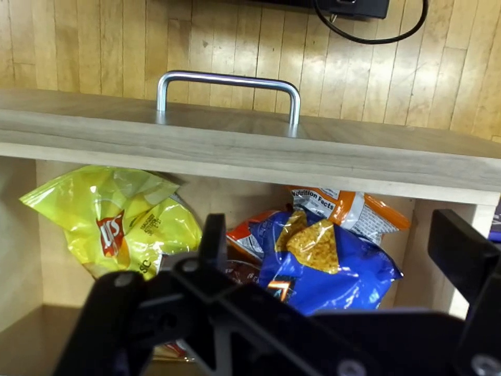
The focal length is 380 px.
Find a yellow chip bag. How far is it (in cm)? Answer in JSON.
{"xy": [96, 209], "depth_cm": 30.2}
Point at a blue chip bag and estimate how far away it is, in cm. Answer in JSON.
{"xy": [342, 276], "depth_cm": 26.3}
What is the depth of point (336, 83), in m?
0.980
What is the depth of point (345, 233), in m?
0.285
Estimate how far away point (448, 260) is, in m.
0.143
